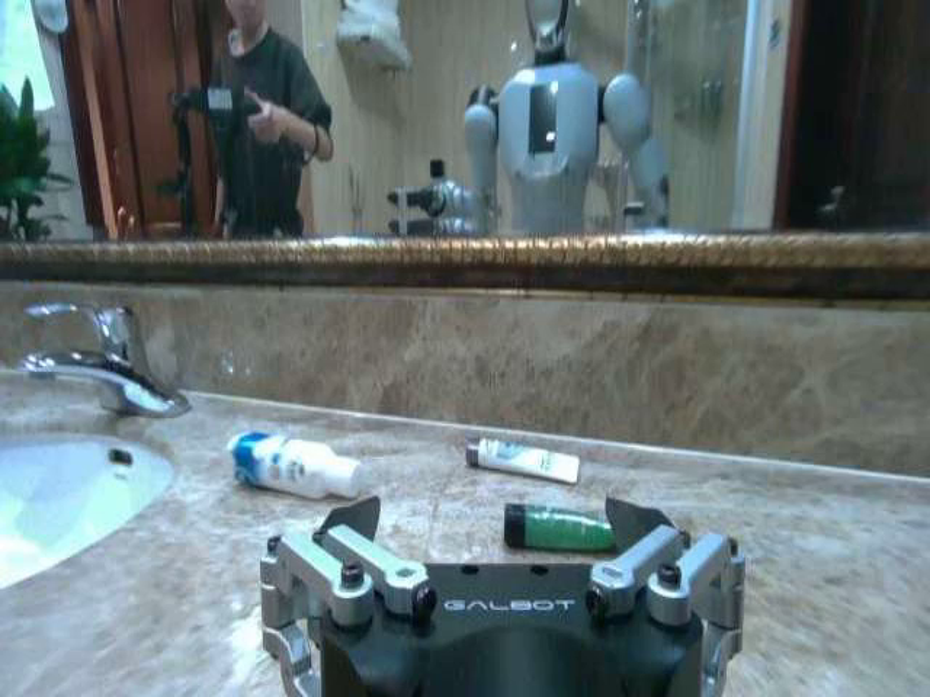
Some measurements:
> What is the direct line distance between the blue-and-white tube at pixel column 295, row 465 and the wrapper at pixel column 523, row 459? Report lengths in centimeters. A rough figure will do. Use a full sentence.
The Euclidean distance from the blue-and-white tube at pixel column 295, row 465 to the wrapper at pixel column 523, row 459 measures 22 centimeters.
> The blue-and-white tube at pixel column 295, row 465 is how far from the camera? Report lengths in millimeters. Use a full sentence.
The blue-and-white tube at pixel column 295, row 465 sits 454 millimeters from the camera.
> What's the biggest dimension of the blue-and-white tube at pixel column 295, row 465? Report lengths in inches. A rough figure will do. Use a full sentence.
The maximum extent of the blue-and-white tube at pixel column 295, row 465 is roughly 5 inches.
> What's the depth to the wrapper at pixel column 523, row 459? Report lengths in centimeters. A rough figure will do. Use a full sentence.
From where the picture was taken, the wrapper at pixel column 523, row 459 is about 48 centimeters away.
